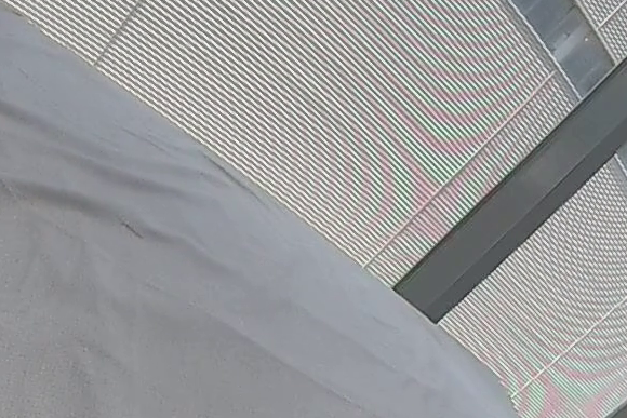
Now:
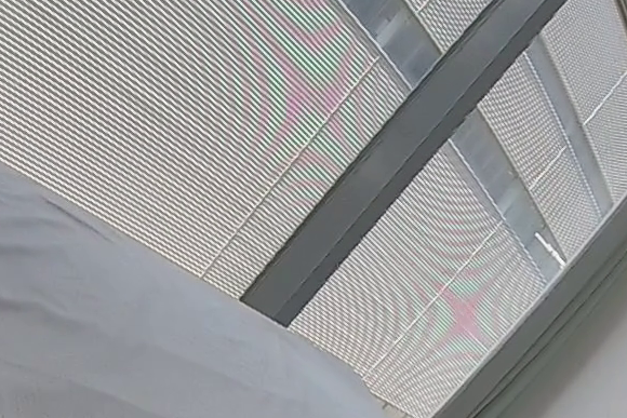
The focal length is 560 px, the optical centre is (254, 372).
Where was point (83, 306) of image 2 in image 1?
[232, 254]
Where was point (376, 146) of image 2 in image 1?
[549, 145]
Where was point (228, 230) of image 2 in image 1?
[387, 215]
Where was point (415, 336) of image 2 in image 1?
[568, 354]
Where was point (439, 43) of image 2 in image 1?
[614, 56]
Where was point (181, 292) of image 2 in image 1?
[332, 266]
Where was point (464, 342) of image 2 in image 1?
[618, 369]
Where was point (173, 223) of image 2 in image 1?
[332, 201]
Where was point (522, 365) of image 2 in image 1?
out of view
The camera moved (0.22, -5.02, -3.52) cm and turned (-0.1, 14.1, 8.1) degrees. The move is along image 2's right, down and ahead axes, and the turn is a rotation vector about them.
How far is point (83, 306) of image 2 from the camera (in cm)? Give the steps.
Match in image 1: (232, 254)
Lens distortion: small
Corrected for the turn = (232, 254) rotated by (0.1, -14.1, -8.1) degrees = (72, 262)
Parallax in y = 262 - 306 = -44 px
Pixels from centre = 262 - 372 = -110 px
Depth = (focal length × move down - pixels from centre × move ahead) / parallax = (560 × (-5.02) - (-110) × (-3.52)) / (-44) = (-2811.2 - 387.2) / (-44) = -3198.4 / (-44) = 72.7 cm
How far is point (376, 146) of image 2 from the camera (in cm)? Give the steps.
Match in image 1: (549, 145)
Lens distortion: too large to triangulate
Depth by eye ≈ 150.1 cm
